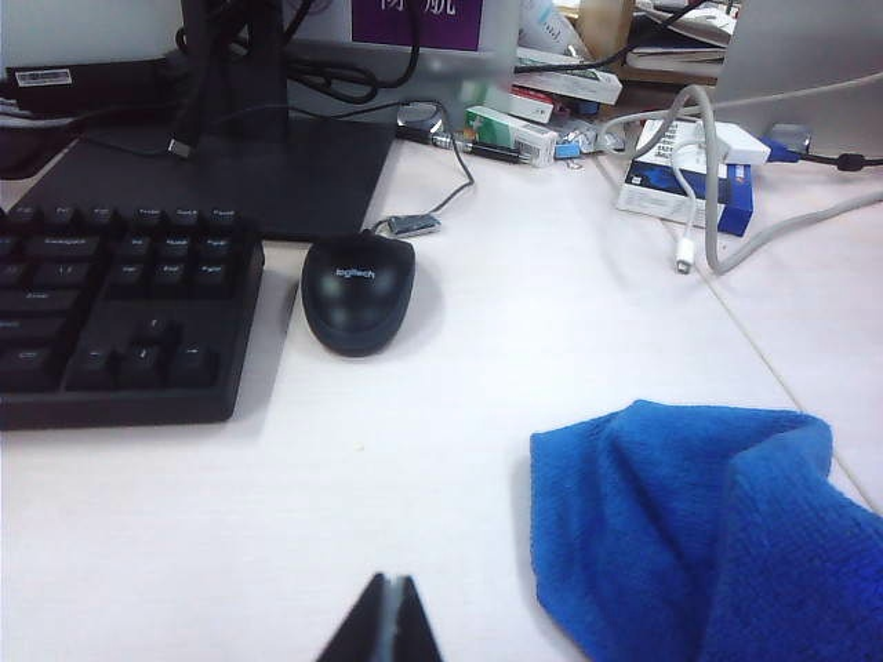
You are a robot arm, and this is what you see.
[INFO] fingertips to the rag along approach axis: 3.8 in
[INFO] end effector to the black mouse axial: 8.9 in
